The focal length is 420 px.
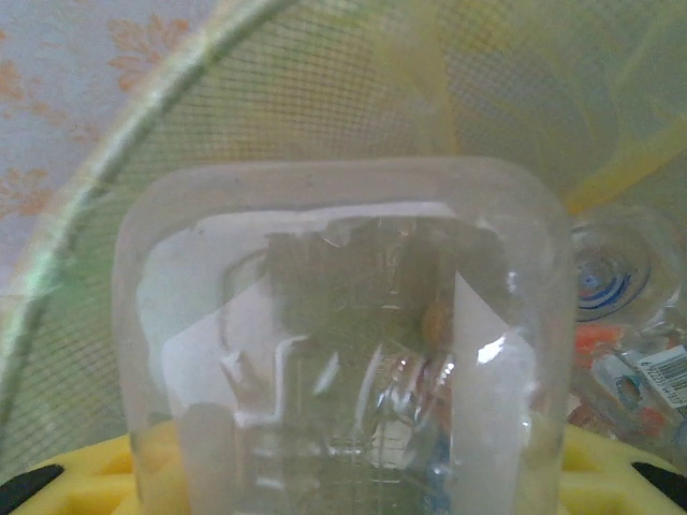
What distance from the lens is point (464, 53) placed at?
0.130 m

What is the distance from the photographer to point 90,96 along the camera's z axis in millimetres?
262

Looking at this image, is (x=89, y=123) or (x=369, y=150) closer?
(x=369, y=150)

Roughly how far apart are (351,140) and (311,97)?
26mm

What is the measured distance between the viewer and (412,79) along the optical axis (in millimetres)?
142

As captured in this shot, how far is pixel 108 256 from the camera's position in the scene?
0.144m

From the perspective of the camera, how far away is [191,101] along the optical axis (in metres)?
0.134

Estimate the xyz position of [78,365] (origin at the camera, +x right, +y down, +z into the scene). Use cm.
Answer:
(-8.8, 3.6, 14.2)

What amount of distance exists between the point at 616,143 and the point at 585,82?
0.031 meters

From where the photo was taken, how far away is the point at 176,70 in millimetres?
129

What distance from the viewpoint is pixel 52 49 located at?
9.22 inches

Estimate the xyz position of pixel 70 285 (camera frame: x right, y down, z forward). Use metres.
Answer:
(-0.088, 0.009, 0.138)

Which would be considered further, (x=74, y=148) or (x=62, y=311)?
(x=74, y=148)

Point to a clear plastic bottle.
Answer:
(344, 323)

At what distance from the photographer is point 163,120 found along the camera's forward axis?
13.4cm

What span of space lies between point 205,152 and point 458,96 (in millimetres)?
90

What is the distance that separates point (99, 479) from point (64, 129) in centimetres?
28.1

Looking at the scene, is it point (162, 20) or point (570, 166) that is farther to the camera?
point (162, 20)
